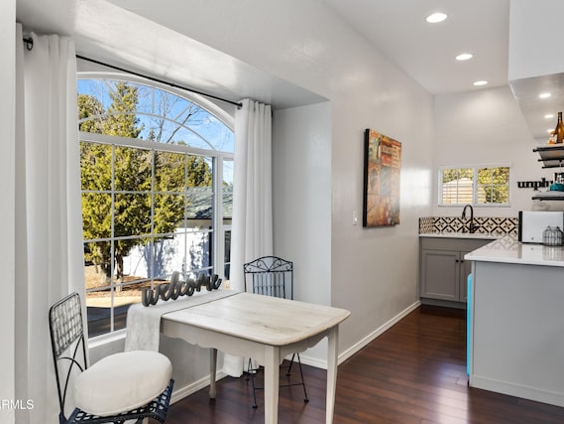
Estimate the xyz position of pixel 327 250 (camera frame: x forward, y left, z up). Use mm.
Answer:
(3295, -380, -323)

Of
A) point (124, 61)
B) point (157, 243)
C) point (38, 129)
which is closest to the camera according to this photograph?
point (38, 129)

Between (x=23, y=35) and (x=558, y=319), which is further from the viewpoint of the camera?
(x=558, y=319)

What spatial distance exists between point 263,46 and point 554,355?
289 cm

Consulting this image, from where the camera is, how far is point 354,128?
3622mm

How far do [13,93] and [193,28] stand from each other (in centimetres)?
102

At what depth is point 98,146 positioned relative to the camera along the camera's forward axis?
7.95 feet

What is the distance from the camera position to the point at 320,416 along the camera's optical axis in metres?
2.51

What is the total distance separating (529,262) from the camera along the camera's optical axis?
278 cm

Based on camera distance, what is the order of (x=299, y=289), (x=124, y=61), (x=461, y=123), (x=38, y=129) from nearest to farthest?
(x=38, y=129)
(x=124, y=61)
(x=299, y=289)
(x=461, y=123)

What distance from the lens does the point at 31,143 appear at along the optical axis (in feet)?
6.10

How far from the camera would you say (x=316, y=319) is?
6.96 ft

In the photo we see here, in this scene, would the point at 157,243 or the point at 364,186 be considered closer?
the point at 157,243

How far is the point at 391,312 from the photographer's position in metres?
4.48

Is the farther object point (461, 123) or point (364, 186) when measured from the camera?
point (461, 123)

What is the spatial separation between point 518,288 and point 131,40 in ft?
9.85

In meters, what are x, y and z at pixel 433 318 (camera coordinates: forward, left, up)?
(4.80, -1.84, -1.29)

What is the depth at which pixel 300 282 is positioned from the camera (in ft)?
11.3

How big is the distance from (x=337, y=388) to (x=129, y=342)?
1.54 meters

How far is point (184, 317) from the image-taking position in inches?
85.0

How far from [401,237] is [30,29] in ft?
13.4

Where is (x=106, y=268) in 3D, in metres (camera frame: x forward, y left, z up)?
(2.47, 1.10, -0.35)

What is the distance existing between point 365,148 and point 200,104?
5.28 feet
